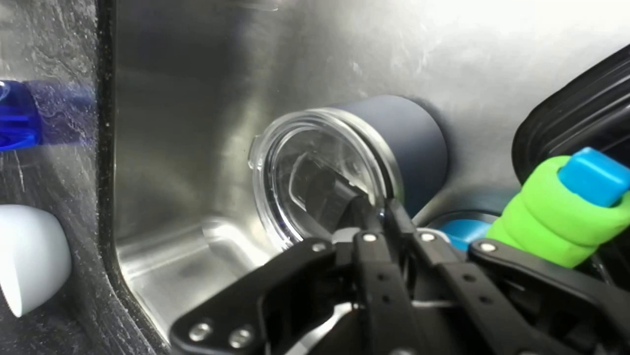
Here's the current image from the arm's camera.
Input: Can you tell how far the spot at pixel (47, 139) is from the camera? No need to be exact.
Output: The depth is 36 cm.
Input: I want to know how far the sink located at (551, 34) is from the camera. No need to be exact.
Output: It's roughly 20 cm from the lens.
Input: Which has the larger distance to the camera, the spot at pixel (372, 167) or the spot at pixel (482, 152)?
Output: The spot at pixel (482, 152), I'd say.
